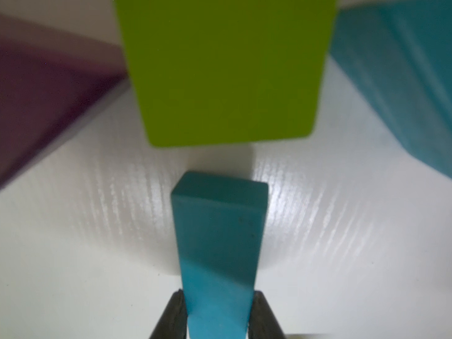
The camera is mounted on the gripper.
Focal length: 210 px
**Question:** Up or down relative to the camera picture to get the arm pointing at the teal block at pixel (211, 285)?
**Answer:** up

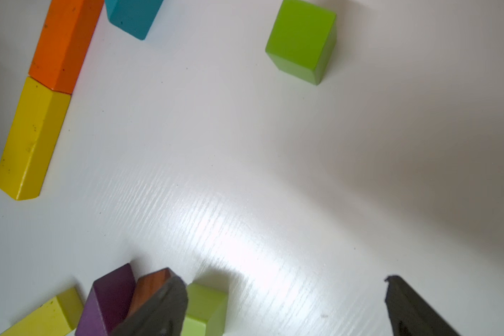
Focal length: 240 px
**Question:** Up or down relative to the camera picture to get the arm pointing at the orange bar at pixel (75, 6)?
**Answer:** up

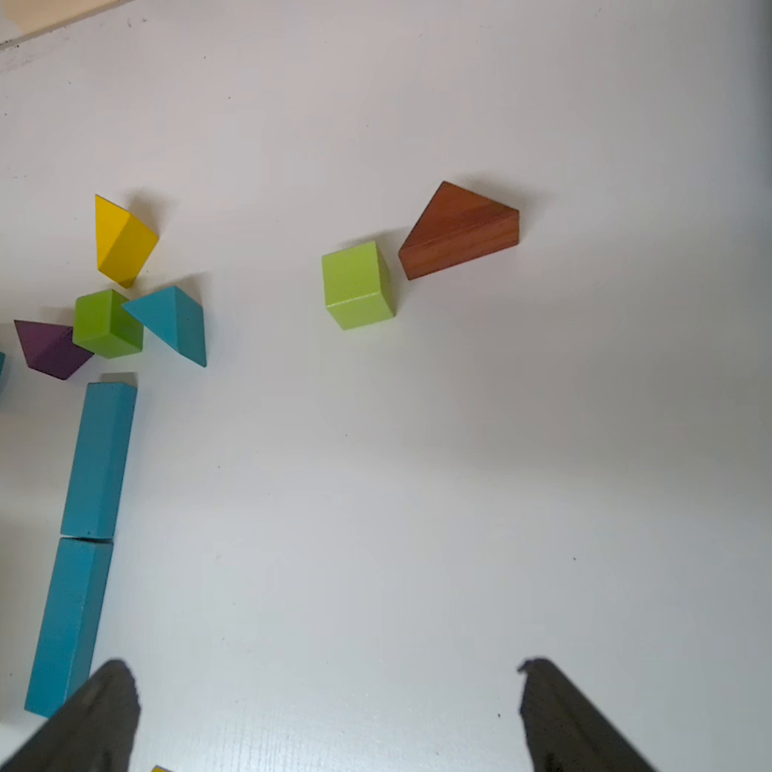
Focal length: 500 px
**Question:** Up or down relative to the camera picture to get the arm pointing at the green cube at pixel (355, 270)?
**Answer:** up

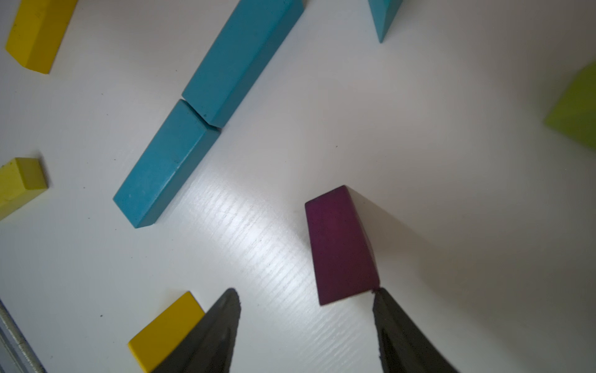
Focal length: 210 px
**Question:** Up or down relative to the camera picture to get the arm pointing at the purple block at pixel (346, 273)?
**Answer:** up

